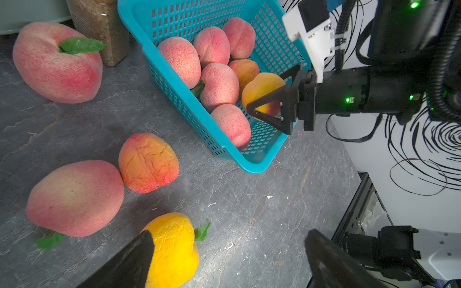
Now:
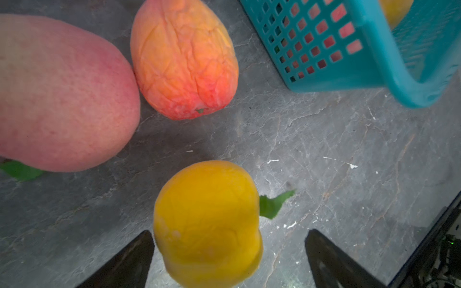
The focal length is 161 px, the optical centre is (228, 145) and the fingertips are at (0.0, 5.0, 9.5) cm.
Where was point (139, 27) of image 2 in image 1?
[125, 156]
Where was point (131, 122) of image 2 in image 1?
[120, 201]
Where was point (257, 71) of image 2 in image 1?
[196, 149]
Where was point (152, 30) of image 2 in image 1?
[132, 157]
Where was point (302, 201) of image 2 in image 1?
[235, 227]
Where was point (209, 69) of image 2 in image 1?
[161, 171]
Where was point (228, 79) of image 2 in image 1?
[171, 171]
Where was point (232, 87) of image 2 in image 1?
[174, 173]
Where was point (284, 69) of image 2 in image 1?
[211, 148]
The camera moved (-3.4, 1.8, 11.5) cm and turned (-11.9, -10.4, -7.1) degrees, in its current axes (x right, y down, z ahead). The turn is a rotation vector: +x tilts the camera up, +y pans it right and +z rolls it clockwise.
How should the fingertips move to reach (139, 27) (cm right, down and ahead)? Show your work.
Match in image 1: (125, 156)
Lens distortion: small, but non-square pixels can throw off triangulation
Depth ≈ 8.9 cm
Right of the camera ≈ -4.9 cm
Down from the camera ≈ -6.1 cm
From the fingertips = (right, down, depth) - fingertips = (-4.9, -6.1, 8.9) - (0.0, 5.0, 9.5) = (-4.9, -11.1, -0.6) cm
Between the fingers? no
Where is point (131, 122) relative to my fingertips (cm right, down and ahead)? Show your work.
Match in image 1: (120, 201)
Lens distortion: small, but non-square pixels can throw off triangulation
Depth ≈ 9.5 cm
Right of the camera = (x - centre x) * depth / focal length = (131 - 228) * 9.5 / 161 = -5.7 cm
Down from the camera = (y - centre y) * depth / focal length = (122 - 145) * 9.5 / 161 = -1.4 cm
From the fingertips = (right, down, depth) - fingertips = (-5.7, -1.4, 9.5) - (0.0, 5.0, 9.5) = (-5.7, -6.4, 0.0) cm
Between the fingers? no
